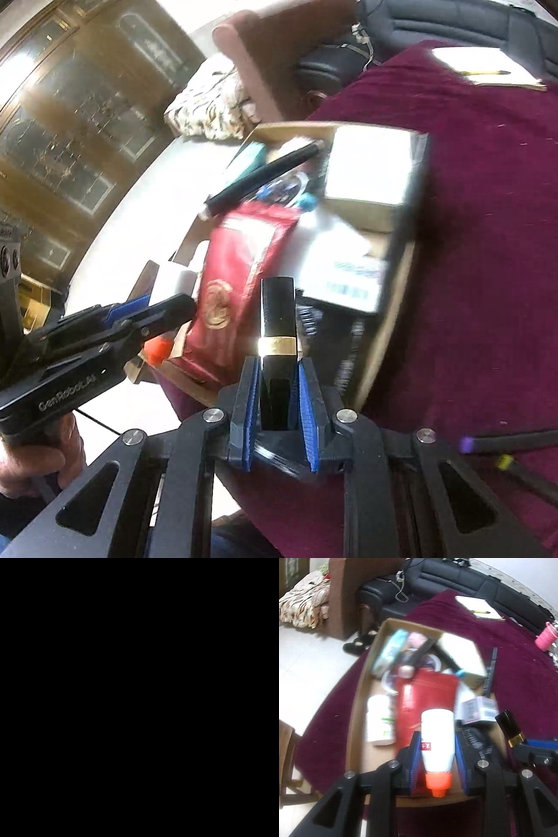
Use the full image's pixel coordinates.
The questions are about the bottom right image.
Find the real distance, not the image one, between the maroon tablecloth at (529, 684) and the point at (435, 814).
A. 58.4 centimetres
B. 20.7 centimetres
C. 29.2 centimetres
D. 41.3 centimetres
D
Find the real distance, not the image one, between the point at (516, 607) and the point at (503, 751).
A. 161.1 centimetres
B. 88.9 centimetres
A
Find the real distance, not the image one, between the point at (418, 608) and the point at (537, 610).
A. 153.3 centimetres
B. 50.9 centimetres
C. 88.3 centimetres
A
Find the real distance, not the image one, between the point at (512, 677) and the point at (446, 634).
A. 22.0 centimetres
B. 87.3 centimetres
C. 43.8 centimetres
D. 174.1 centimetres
A
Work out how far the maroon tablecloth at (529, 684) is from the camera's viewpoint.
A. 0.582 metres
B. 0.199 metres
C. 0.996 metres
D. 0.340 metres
D
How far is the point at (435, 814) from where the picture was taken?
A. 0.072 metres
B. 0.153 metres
B
